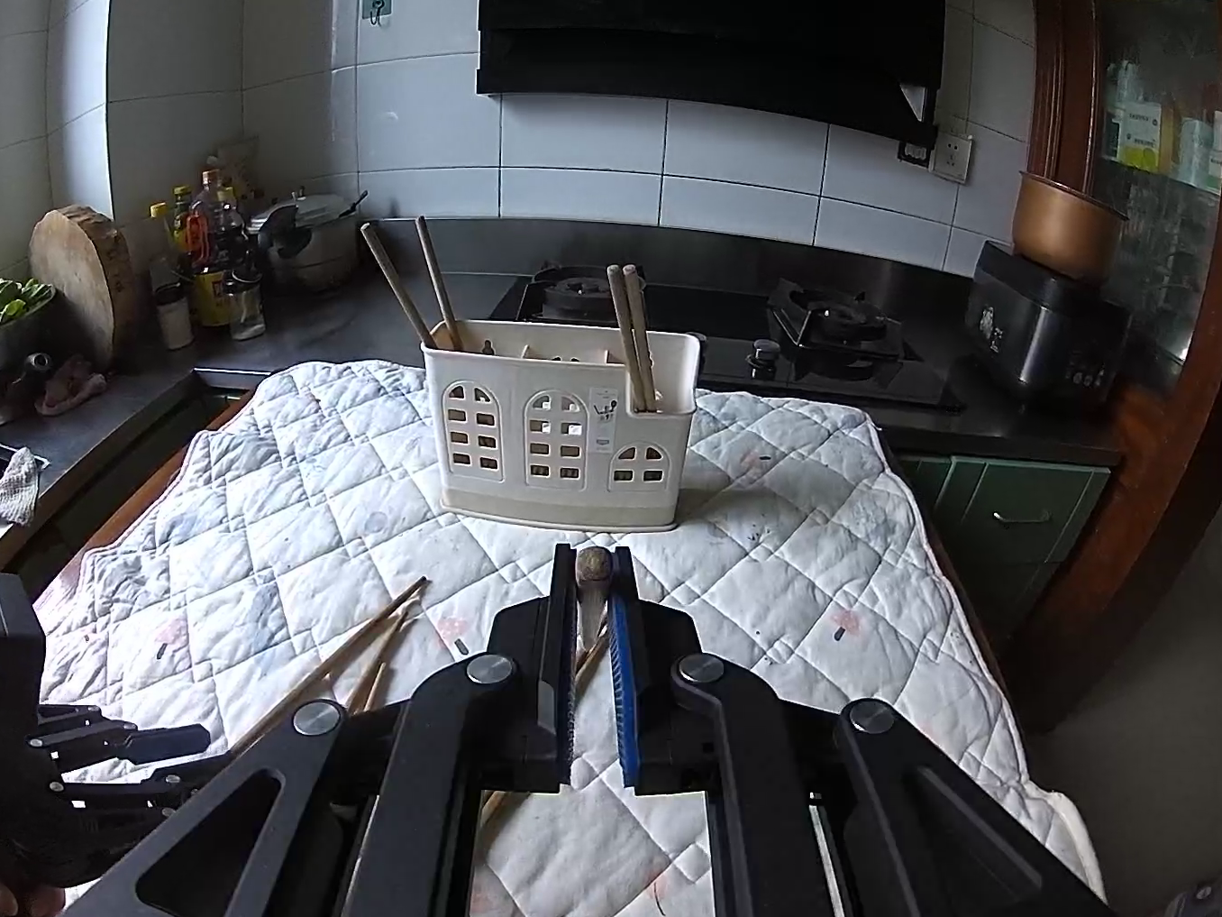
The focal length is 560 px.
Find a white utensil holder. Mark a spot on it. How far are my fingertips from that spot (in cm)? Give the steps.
Where the fingertips would meet: at (588, 578), depth ≈ 12.9 cm
White utensil holder: at (542, 439), depth ≈ 39.7 cm
Forward = object depth − fingertip depth = 39.7 − 12.9 = 26.8 cm
Right of the fingertips ≈ -3.0 cm
Down from the fingertips ≈ -2.6 cm
Distance = √(forward² + right² + down²) = √(26.8² + (-3.0)² + (-2.6)²) = 27.1 cm
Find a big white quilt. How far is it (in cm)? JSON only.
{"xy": [303, 512], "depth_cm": 43.0}
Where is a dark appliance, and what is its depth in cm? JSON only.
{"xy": [1048, 337], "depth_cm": 63.3}
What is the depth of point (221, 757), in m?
0.218
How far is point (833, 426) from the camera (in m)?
0.584
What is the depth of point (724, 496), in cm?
47.6
